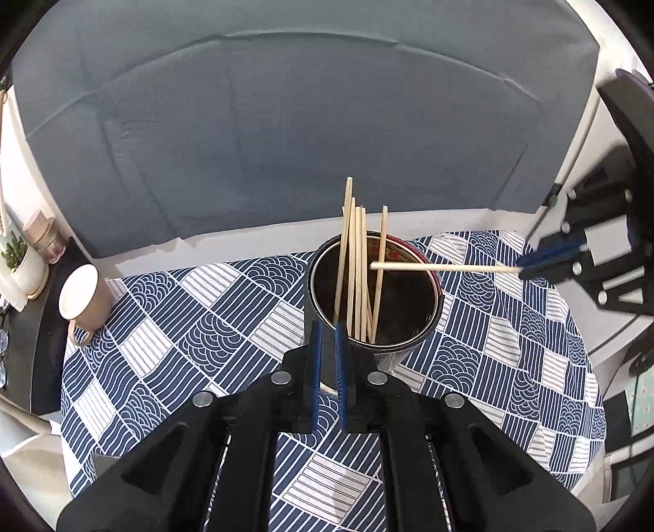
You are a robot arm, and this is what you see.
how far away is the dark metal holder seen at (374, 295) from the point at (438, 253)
The vector from the point at (438, 253) to the dark metal holder seen at (374, 295) has a length of 10.4 in.
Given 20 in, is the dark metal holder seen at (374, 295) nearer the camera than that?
yes
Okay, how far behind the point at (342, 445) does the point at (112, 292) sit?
The range offset of the point at (112, 292) beyond the point at (342, 445) is 3.4 in.
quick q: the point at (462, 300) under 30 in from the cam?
yes
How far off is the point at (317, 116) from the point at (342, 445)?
The real-world distance between the point at (342, 445) and the point at (317, 116) is approximately 15.9 in.
